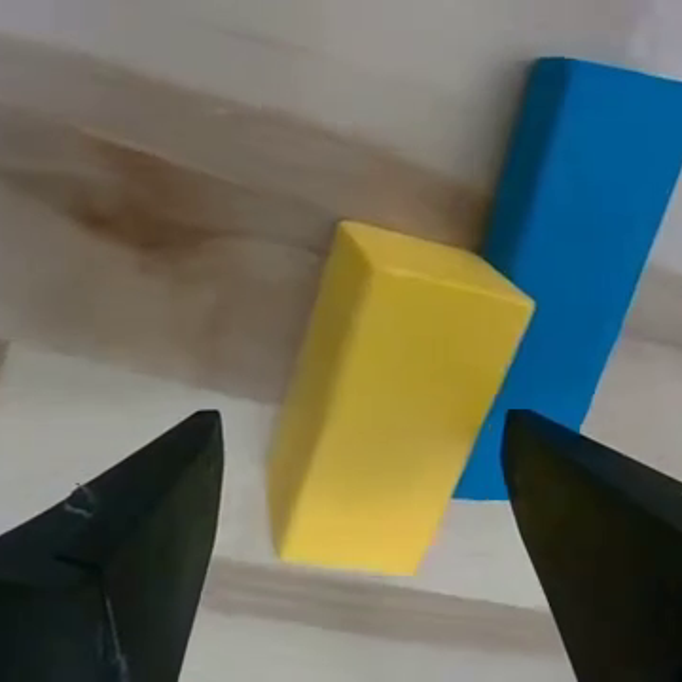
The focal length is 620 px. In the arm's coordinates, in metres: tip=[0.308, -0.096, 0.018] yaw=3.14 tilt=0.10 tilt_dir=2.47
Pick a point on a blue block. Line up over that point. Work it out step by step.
Blue block: at (578, 247)
Where the gripper would land: (377, 433)
Error right in the picture ≈ 0.041 m
Error up in the picture ≈ 0.029 m
Picture right, in the arm's axes = (cos(yaw), sin(yaw)) = (cos(3.14), sin(3.14)) = (-1.000, 0.002)
Picture up, in the arm's axes = (-sin(yaw), cos(yaw)) = (-0.002, -1.000)
Move = error right * picture right + error up * picture up = 0.041 * (-1.000, 0.002) + 0.029 * (-0.002, -1.000) = (-0.041, -0.029) m
Goal = tip + move = (0.308, -0.096) + (-0.041, -0.029) = (0.267, -0.125) m
Length of the move = sqrt((-0.041)^2 + (-0.029)^2) = 0.050 m
Already lined up (within 0.02 m)? 0.050 >= 0.02, so no
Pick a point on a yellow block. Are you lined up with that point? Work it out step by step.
Yellow block: at (393, 396)
Where the gripper would land: (377, 433)
Error right in the picture ≈ 0.003 m
Error up in the picture ≈ 0.007 m
Picture right, in the arm's axes = (cos(yaw), sin(yaw)) = (cos(3.14), sin(3.14)) = (-1.000, 0.002)
Picture up, in the arm's axes = (-sin(yaw), cos(yaw)) = (-0.002, -1.000)
Move = error right * picture right + error up * picture up = 0.003 * (-1.000, 0.002) + 0.007 * (-0.002, -1.000) = (-0.003, -0.007) m
Goal = tip + move = (0.308, -0.096) + (-0.003, -0.007) = (0.305, -0.103) m
Length of the move = sqrt((-0.003)^2 + (-0.007)^2) = 0.008 m
Lined up (within 0.02 m)? 0.008 < 0.02, so yes
